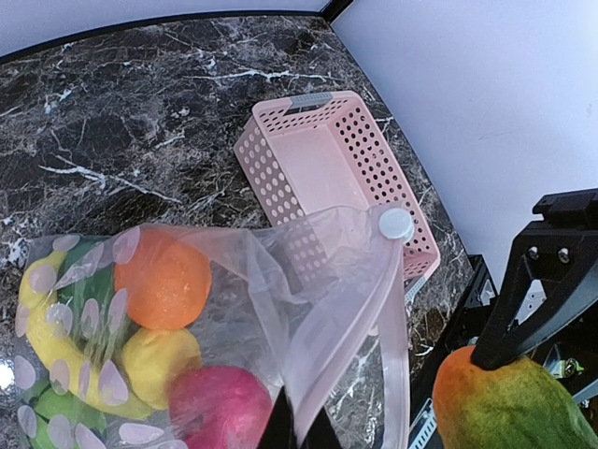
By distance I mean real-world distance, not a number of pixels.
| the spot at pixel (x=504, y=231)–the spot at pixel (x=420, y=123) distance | 328 mm. |
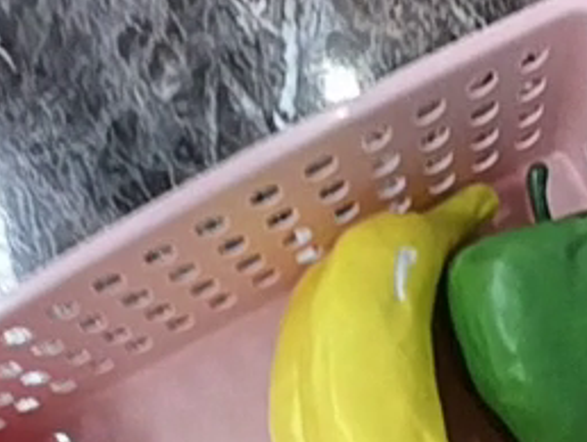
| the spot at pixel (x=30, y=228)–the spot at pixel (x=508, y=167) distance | 173 mm. |
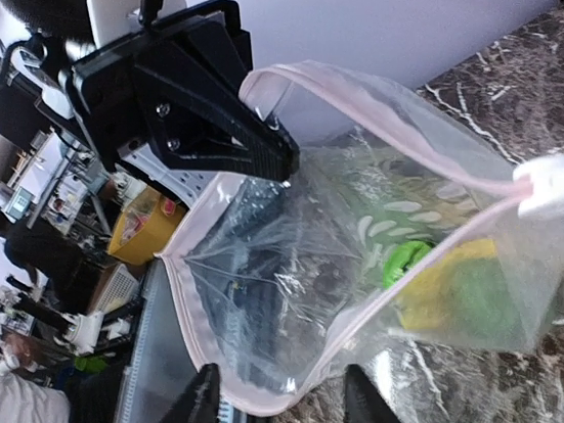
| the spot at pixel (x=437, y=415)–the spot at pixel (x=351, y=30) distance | 601 mm. |
